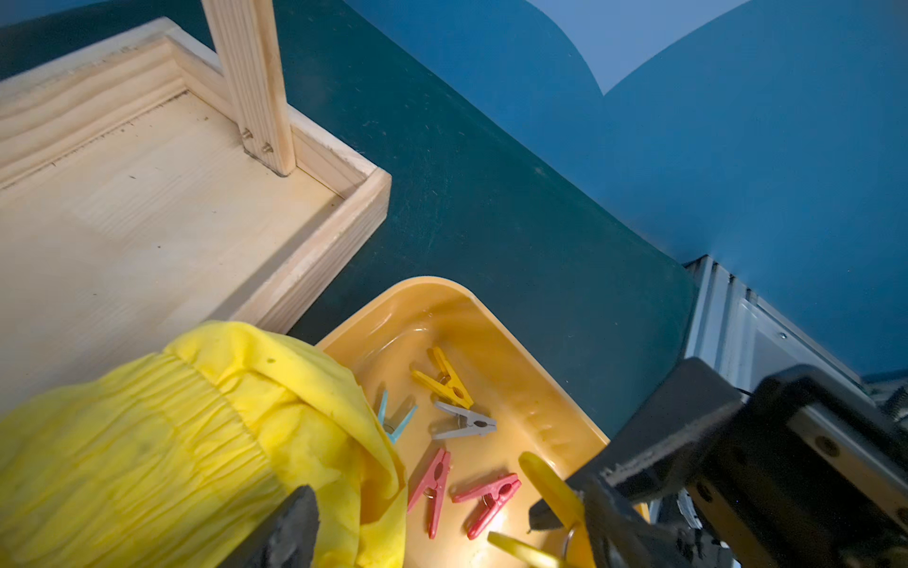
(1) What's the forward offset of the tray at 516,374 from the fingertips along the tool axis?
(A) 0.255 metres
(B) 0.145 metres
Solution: (B)
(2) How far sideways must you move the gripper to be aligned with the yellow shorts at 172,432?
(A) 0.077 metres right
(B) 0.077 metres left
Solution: (B)
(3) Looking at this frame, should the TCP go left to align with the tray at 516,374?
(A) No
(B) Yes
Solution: (A)
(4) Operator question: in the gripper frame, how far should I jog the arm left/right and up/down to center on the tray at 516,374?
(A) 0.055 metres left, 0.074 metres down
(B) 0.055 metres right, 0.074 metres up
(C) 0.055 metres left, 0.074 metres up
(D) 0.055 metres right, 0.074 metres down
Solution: (D)
